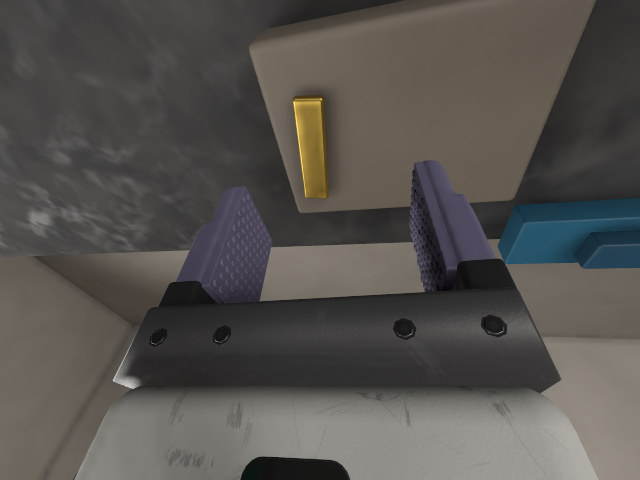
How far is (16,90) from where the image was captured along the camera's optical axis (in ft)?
0.700

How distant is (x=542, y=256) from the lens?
249 mm

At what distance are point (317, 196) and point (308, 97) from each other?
69 millimetres

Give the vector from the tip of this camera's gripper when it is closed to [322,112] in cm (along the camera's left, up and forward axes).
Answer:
(0.4, 5.8, 2.9)

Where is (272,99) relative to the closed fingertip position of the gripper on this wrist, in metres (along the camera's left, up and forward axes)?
(0.034, 0.067, 0.033)

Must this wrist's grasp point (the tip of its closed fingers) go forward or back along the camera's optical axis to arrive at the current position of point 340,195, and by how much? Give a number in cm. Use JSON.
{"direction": "forward", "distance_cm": 7.9}

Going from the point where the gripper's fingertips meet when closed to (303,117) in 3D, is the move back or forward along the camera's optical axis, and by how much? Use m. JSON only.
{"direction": "forward", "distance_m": 0.032}

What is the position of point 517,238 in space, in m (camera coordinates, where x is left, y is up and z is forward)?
(-0.169, 0.001, 0.237)

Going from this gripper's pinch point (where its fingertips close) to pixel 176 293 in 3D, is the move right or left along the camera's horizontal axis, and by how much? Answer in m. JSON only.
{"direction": "left", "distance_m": 0.051}

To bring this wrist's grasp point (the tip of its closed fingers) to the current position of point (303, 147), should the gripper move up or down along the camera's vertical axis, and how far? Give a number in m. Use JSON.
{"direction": "up", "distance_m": 0.044}

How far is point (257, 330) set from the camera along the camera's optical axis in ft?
0.220

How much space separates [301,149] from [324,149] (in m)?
0.015

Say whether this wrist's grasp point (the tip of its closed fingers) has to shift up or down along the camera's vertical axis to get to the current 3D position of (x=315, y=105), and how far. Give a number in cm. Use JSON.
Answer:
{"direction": "up", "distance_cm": 6.1}

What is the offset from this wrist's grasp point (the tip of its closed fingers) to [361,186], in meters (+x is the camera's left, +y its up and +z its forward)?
(-0.024, 0.023, 0.071)

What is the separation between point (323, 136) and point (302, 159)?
2.2cm

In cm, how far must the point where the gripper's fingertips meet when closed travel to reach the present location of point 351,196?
8.3

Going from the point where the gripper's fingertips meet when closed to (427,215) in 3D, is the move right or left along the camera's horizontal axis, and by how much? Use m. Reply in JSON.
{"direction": "right", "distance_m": 0.030}

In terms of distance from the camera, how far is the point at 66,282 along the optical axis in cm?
198.0

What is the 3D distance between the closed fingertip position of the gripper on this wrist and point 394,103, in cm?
7.7

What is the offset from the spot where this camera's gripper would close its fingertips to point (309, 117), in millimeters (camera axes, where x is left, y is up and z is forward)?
(12, 56, 32)
